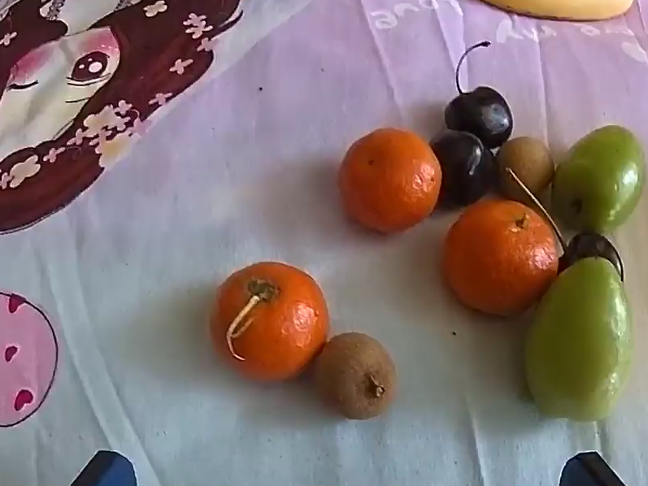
**Question:** Grasp planning: width of the tangerine @ column 268, row 314? (Unit: centimeters)
**Answer:** approximately 3.6 cm

**Question:** I'm about to grab the small tan round fruit @ column 354, row 372. How wide is it? (Unit: centimeters)
**Answer:** approximately 2.7 cm

**Question:** Depth reading at the small tan round fruit @ column 354, row 372? (Unit: centimeters)
**Answer:** approximately 14.9 cm

